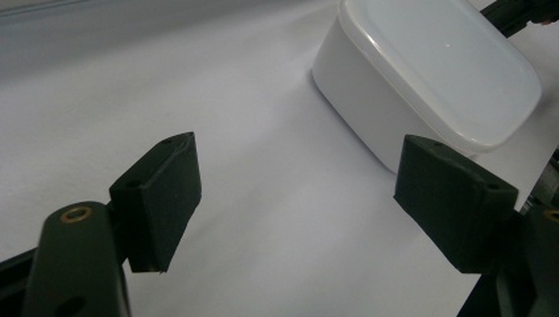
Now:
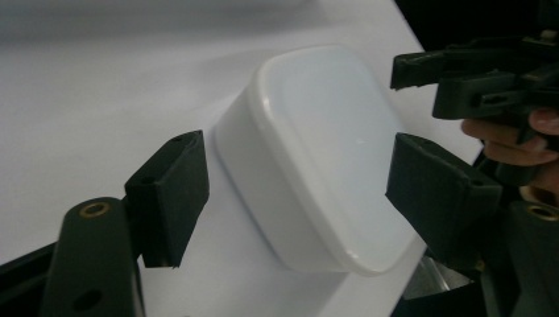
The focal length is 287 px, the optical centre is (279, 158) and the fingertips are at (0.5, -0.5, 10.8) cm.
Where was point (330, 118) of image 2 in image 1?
[414, 26]
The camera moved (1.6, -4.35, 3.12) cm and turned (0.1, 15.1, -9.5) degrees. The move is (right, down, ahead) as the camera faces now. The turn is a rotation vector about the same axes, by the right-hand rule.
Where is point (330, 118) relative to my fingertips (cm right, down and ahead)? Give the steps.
Match in image 1: (414, 26)
Lens distortion: small
With the camera's turn undone = (414, 26) rotated by (-0.1, -15.1, 9.5) degrees = (348, 54)
Parallax in y = 54 - 118 = -64 px
Pixels from centre = 54 - 158 = -104 px
Depth = (focal length * move down - pixels from centre * move ahead) / parallax = (287 * (-4.35) - (-104) * 3.12) / (-64) = (-1248.45 - (-324.48)) / (-64) = -923.97 / (-64) = 14.4 cm
Right of the camera = (x - centre x) * depth / focal length = (330 - 279) * 14.4 / 287 = 2.6 cm
Down from the camera = (y - centre y) * depth / focal length = (118 - 158) * 14.4 / 287 = -2.0 cm
Offset = (right, down, depth) - fingertips = (2.6, -2.0, 14.4) - (0.5, -0.5, 10.8) = (2.1, -1.5, 3.6) cm
Between the fingers? no
